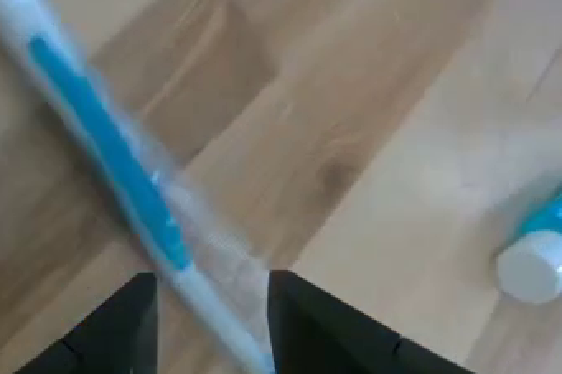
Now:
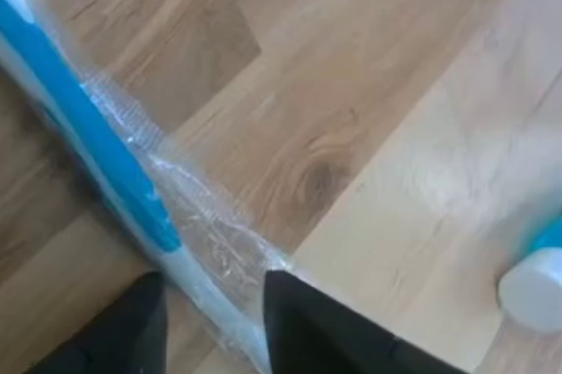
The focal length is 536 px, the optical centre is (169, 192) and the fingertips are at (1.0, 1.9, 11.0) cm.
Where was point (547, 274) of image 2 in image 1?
[538, 253]
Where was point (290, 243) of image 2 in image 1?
[307, 232]
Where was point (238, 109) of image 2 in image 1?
[262, 121]
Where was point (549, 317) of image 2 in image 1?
[539, 291]
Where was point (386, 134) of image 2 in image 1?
[389, 135]
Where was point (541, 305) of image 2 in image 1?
[532, 281]
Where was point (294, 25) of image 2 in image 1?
[306, 47]
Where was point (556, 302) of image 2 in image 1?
[545, 278]
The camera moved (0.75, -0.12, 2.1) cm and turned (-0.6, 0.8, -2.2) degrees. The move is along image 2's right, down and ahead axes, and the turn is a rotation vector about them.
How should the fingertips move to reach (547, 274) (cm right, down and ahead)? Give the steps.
Match in image 1: (538, 253)
Lens distortion: small
With the camera's turn undone = (538, 253) rotated by (0.6, -0.8, 2.2) degrees = (524, 261)
Parallax in x = 524 - 547 = -23 px
Pixels from centre = 524 - 169 = 355 px
Depth = (focal length * move right - pixels from centre * move ahead) / parallax = (536 * 0.75 - 355 * 2.1) / (-23) = (402 - 745.5) / (-23) = -343.5 / (-23) = 14.9 cm
Right of the camera = (x - centre x) * depth / focal length = (547 - 169) * 14.9 / 536 = 10.5 cm
Down from the camera = (y - centre y) * depth / focal length = (274 - 192) * 14.9 / 536 = 2.3 cm
From the fingertips = (right, down, depth) - fingertips = (10.5, 2.3, 14.9) - (1.0, 1.9, 11.0) = (9.5, 0.4, 3.9) cm
Between the fingers? no
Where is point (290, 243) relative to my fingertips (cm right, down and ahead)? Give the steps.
Match in image 1: (307, 232)
Lens distortion: small
With the camera's turn undone = (307, 232) rotated by (0.6, -0.8, 2.2) degrees = (297, 231)
Parallax in y = 231 - 243 = -12 px
Pixels from centre = 231 - 192 = 39 px
Depth = (focal length * move down - pixels from centre * move ahead) / parallax = (536 * (-0.12) - 39 * 2.1) / (-12) = (-64.32 - 81.9) / (-12) = -146.22 / (-12) = 12.2 cm
Right of the camera = (x - centre x) * depth / focal length = (290 - 169) * 12.2 / 536 = 2.8 cm
Down from the camera = (y - centre y) * depth / focal length = (243 - 192) * 12.2 / 536 = 1.2 cm
From the fingertips = (right, down, depth) - fingertips = (2.8, 1.2, 12.2) - (1.0, 1.9, 11.0) = (1.8, -0.7, 1.2) cm
Between the fingers? maybe
